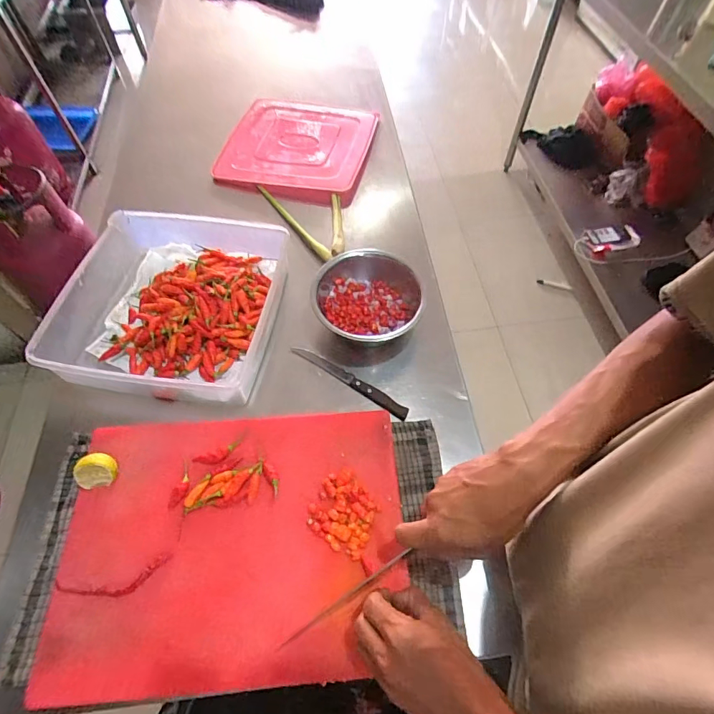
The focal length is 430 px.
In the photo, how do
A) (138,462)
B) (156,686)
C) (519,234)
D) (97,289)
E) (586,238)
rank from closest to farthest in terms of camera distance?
(156,686) → (138,462) → (97,289) → (586,238) → (519,234)

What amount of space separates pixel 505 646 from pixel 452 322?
1.279 m

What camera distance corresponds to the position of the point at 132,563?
480 millimetres

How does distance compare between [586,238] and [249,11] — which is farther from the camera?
[586,238]

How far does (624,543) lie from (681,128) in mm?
1654

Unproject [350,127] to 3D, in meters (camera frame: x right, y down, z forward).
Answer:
(-0.013, -0.471, 0.886)

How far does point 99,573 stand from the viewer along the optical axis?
474 millimetres

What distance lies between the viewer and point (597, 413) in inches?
15.02

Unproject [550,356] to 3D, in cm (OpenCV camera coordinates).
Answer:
(71.3, -0.1, 158.5)

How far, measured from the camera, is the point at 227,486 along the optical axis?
1.688 feet

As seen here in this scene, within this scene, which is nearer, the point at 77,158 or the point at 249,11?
the point at 249,11

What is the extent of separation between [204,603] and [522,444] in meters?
0.369

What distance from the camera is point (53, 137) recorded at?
1.835 metres

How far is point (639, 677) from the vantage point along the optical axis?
252mm

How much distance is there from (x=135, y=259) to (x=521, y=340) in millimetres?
1353

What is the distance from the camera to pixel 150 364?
2.013ft

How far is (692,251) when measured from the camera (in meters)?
1.459

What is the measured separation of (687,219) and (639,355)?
60.07 inches

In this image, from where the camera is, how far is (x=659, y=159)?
1450mm

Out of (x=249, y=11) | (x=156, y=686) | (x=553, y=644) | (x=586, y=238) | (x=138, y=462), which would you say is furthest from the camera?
(x=586, y=238)

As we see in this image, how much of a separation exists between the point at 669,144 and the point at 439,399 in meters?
1.441

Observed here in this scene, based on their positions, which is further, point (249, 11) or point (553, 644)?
point (249, 11)

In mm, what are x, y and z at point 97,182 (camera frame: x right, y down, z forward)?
(-1207, -811, 2003)
